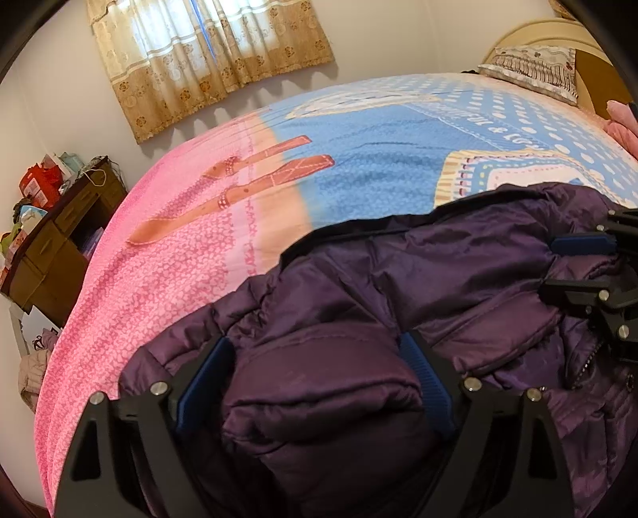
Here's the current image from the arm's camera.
Range to point (363, 433)? [millimetres] Tell me briefly.
The camera is 72 mm from point (363, 433).
Compare the depth of point (282, 308) and point (335, 336); which is closer to the camera? Tell me briefly.
Point (335, 336), I think.
i need the depth for point (519, 254)
[millimetres] Tell me briefly.
Its depth is about 120 mm.
point (309, 297) or point (235, 103) nearer to camera
Tell me briefly.
Point (309, 297) is nearer.
Straight-line distance, point (519, 254) to point (363, 433)? [millimetres] Tell me briefly.
~147 mm
